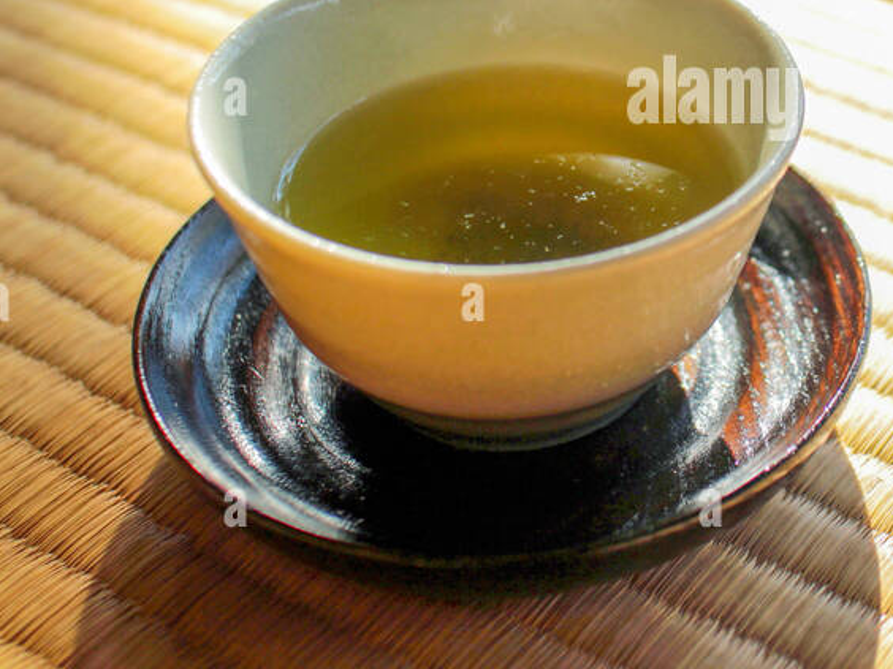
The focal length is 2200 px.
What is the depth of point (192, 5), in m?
0.478
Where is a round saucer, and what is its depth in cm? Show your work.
Location: (499, 498)
Endpoints: (159, 430), (844, 394)
Apparent size = sqrt((844 - 159)^2 + (430 - 394)^2) = 686 px
Physical size ≈ 10.6 cm
Distance from the camera = focal length * physical size / apparent size = 2200 * 10.6 / 686 = 34.0 cm
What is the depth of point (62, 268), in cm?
40.2
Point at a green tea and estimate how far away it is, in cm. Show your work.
Location: (501, 170)
Endpoints: (282, 177), (735, 162)
Apparent size = sqrt((735 - 282)^2 + (177 - 162)^2) = 453 px
Physical size ≈ 7.3 cm
Distance from the camera = focal length * physical size / apparent size = 2200 * 7.3 / 453 = 35.5 cm
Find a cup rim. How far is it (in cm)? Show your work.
Location: (471, 269)
Endpoints: (186, 133), (803, 127)
Apparent size = sqrt((803 - 186)^2 + (133 - 127)^2) = 617 px
Physical size ≈ 8.8 cm
Distance from the camera = focal length * physical size / apparent size = 2200 * 8.8 / 617 = 31.4 cm
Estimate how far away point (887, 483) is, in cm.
36.1
